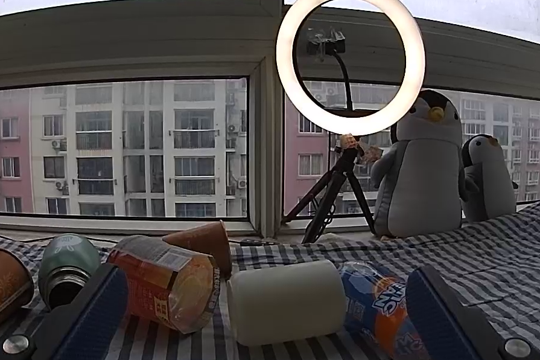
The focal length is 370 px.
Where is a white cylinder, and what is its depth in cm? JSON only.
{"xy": [298, 299], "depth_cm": 31.0}
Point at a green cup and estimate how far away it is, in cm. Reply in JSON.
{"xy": [67, 264], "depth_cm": 33.5}
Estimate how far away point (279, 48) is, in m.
0.63
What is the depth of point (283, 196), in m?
0.75
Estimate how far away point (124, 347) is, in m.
0.30
